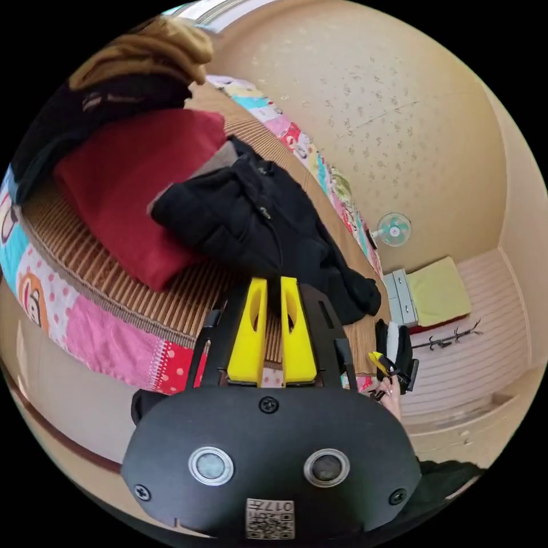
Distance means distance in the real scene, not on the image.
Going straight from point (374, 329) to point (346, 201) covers 110.7 cm.
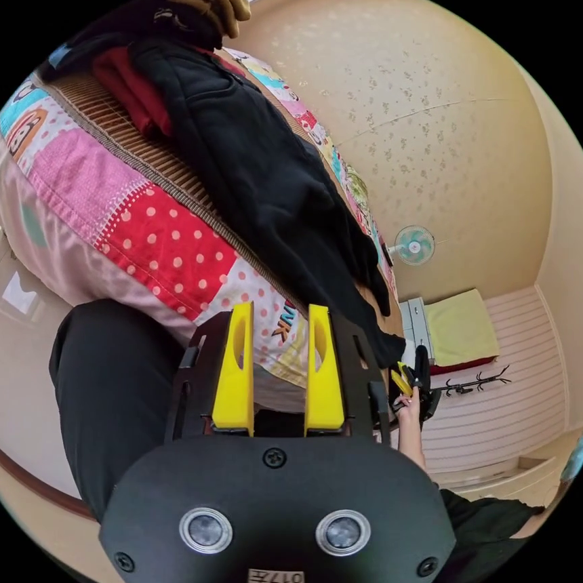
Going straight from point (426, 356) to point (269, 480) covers 115.0 cm.
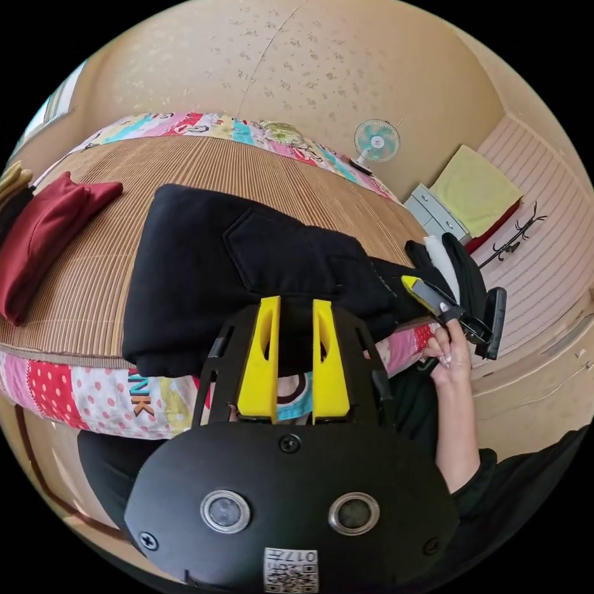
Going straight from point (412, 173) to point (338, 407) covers 285.4 cm.
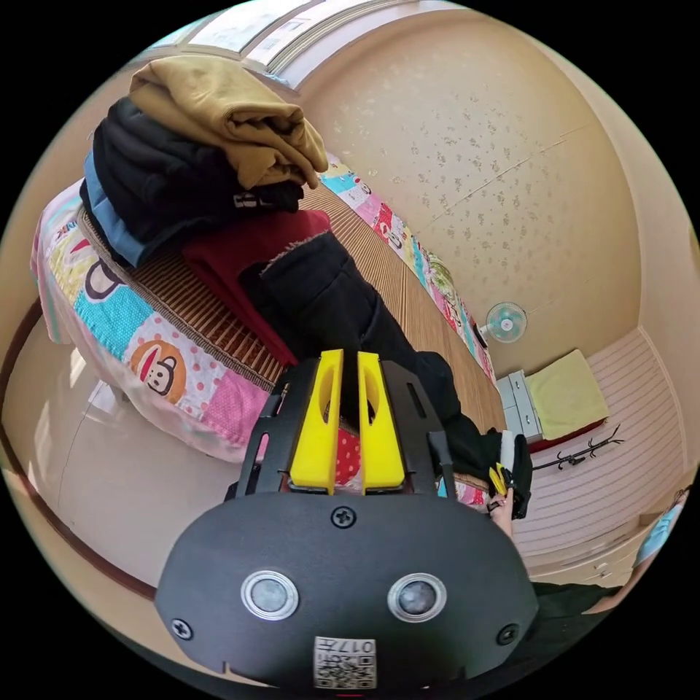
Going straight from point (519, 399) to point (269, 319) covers 312.7 cm.
